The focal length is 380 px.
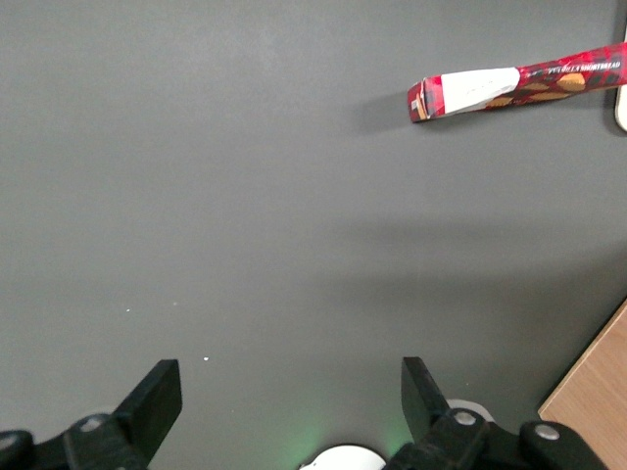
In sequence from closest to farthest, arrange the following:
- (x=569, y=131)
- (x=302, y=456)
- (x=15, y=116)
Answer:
1. (x=569, y=131)
2. (x=15, y=116)
3. (x=302, y=456)

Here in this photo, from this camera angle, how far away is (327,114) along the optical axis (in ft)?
1.649

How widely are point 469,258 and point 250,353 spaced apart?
373 mm

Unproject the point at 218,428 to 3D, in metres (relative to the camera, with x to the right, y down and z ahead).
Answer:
(-0.173, 0.335, 0.672)

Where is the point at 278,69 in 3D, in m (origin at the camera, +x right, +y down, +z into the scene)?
(-0.049, -0.222, 0.492)

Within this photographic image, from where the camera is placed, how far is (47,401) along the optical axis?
688 millimetres

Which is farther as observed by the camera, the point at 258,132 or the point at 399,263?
the point at 399,263

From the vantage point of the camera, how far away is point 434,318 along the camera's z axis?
57.5cm

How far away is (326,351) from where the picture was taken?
1.991 ft

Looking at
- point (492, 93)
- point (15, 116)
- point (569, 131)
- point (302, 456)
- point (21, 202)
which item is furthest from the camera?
point (302, 456)

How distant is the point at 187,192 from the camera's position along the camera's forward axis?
1.804ft

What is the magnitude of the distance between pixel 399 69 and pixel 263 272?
33.9cm

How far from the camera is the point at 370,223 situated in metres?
0.541

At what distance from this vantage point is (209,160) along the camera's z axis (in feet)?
1.751

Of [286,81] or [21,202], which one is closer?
[286,81]

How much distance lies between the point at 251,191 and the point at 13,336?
501 mm

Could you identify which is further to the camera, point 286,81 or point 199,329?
point 199,329

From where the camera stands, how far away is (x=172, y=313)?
2.007 ft

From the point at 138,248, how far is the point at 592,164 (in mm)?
650

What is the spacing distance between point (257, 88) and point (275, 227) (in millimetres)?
191

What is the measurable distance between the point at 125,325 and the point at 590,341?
727mm

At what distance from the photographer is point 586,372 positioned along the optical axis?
0.543 meters

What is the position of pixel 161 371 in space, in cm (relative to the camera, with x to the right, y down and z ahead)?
(-5.5, 4.7, 13.5)
